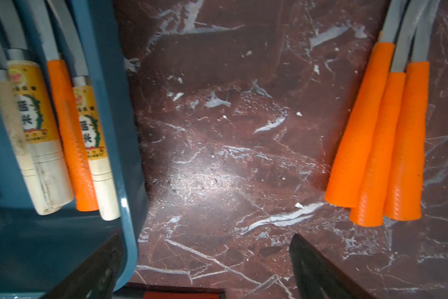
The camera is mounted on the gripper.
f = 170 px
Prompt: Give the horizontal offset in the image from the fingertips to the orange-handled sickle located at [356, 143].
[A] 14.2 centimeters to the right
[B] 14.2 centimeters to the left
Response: A

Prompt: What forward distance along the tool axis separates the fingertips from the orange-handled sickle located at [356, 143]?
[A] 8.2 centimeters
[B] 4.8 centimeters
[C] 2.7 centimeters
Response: A

